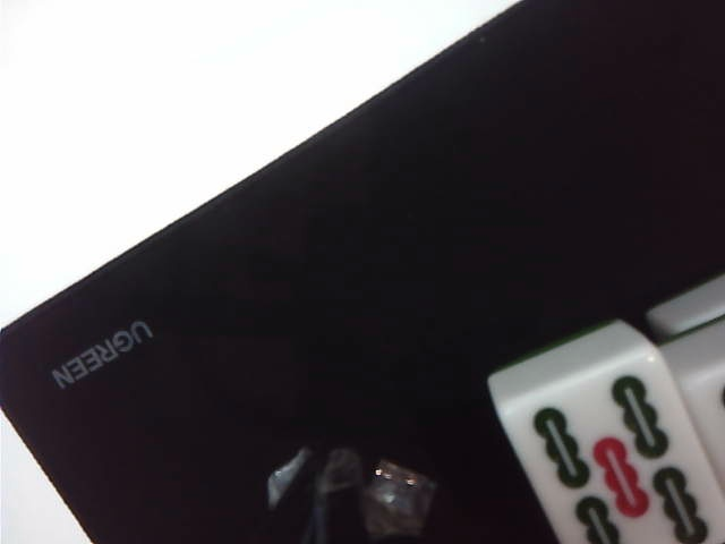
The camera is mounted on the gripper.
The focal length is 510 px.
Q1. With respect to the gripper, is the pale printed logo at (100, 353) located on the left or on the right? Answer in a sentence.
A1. Relative to the end effector, the pale printed logo at (100, 353) falls on the left.

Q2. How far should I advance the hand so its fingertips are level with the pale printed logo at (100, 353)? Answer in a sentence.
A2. Projected onto the approach axis, the distance from the fingertips to the pale printed logo at (100, 353) comes to 5.9 cm.

